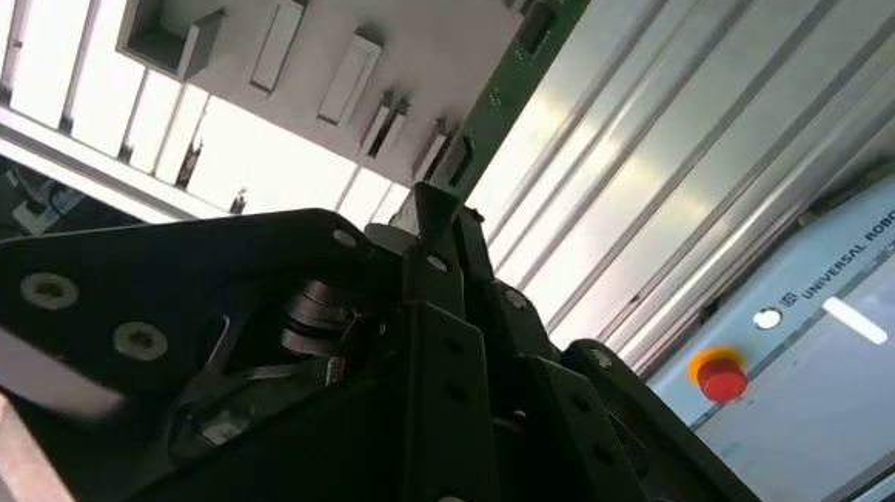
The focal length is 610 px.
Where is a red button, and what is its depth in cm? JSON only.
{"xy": [721, 379], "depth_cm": 40.0}
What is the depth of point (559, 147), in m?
0.38
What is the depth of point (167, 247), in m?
0.09
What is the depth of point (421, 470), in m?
0.07
